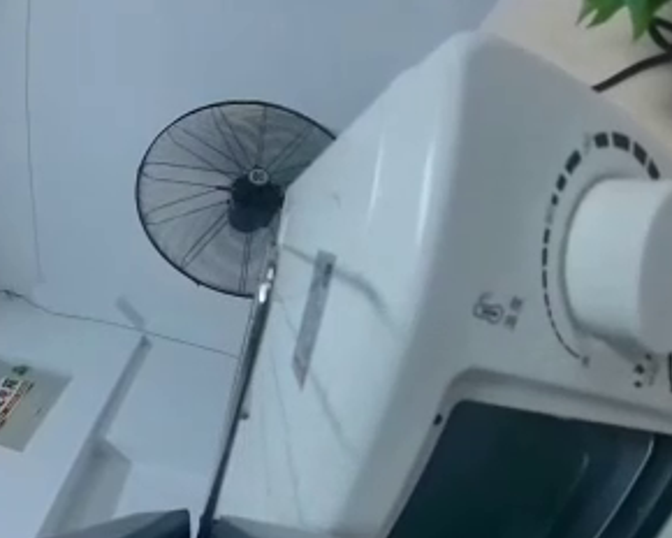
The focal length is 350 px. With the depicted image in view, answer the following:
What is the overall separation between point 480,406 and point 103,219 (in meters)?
1.715

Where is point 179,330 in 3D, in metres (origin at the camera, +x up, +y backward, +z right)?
(-0.300, -1.615, -0.771)

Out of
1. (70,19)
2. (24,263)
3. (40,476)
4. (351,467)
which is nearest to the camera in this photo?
(351,467)

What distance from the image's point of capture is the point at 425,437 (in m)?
0.081

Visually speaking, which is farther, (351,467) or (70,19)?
(70,19)

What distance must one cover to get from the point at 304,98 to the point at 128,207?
89.7 centimetres

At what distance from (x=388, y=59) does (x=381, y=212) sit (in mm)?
1586

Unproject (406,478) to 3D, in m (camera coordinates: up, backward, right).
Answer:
(-0.050, -0.082, 0.021)

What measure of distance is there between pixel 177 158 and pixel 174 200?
0.457 ft

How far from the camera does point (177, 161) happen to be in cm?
104.9

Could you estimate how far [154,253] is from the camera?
4.870ft

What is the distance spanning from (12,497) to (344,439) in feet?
3.973

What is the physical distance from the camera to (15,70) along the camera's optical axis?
1.060 metres

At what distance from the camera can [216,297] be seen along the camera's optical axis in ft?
5.226

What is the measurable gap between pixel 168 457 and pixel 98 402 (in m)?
0.365

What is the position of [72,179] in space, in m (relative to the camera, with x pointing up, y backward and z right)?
(0.472, -1.295, -1.149)

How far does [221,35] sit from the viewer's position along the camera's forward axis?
4.166 ft

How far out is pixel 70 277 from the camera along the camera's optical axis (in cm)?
143.0

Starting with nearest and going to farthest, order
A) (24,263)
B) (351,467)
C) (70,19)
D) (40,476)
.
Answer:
(351,467), (40,476), (70,19), (24,263)

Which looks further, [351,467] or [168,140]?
[168,140]

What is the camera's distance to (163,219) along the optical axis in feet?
3.598

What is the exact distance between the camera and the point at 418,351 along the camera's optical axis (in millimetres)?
76

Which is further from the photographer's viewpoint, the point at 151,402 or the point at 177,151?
the point at 151,402
